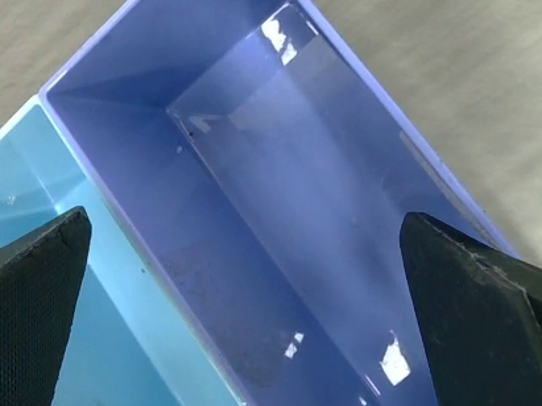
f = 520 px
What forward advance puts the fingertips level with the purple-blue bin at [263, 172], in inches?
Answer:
Along the gripper's pointing direction, the purple-blue bin at [263, 172] lies ahead of the fingertips by 1.6 inches.
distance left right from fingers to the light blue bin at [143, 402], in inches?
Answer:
For the fingers to line up with the light blue bin at [143, 402], the hand should shift 1.7 inches left.
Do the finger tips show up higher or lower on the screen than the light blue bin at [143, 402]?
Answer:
In the shot, the finger tips appear higher than the light blue bin at [143, 402].
